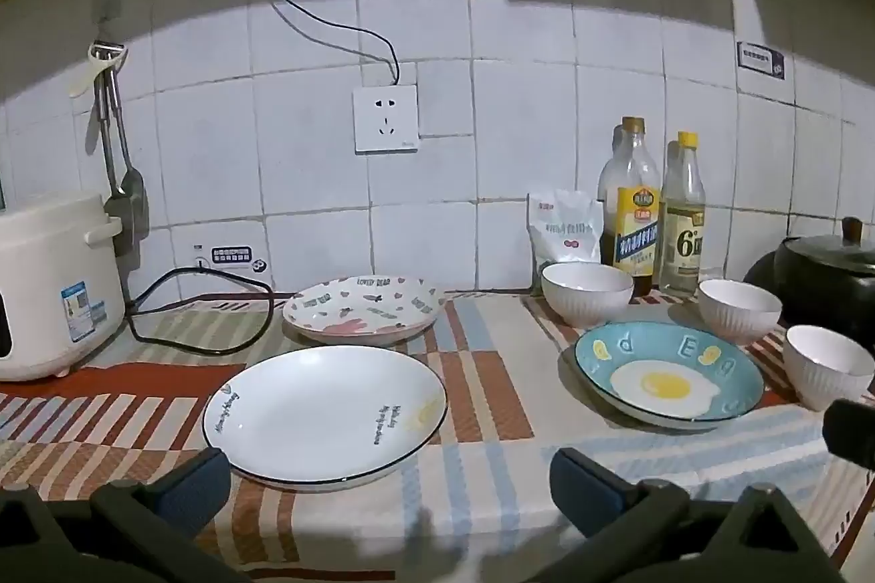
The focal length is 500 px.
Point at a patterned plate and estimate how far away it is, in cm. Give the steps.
Pixel: (363, 310)
Edges: (282, 311), (439, 311)
Span in the image = 439 - 282 = 157 px
Actual span ≈ 19.4 cm
Distance = focal length * actual span / span in the image = 500 * 19.4 / 157 = 61.8 cm
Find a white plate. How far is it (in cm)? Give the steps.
Pixel: (324, 418)
Edges: (203, 432), (448, 404)
Span in the image = sqrt((448 - 203)^2 + (432 - 404)^2) = 247 px
Actual span ≈ 20.0 cm
Distance = focal length * actual span / span in the image = 500 * 20.0 / 247 = 40.5 cm
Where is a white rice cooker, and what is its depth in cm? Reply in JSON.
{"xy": [29, 298], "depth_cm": 46.3}
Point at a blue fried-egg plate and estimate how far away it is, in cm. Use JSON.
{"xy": [669, 372], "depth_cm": 45.5}
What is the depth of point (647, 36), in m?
0.571
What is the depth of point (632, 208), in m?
0.620
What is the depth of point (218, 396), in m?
0.424
